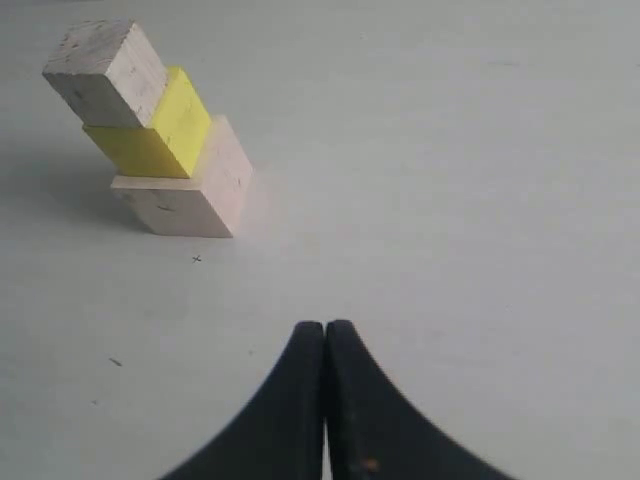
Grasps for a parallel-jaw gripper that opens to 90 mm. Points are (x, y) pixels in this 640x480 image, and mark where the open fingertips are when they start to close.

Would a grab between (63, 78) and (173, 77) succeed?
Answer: Yes

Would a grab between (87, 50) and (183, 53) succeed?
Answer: Yes

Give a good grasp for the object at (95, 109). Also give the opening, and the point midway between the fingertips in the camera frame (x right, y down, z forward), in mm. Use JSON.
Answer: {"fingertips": [[55, 114], [167, 43]], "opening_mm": 90, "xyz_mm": [-142, -98, 344]}

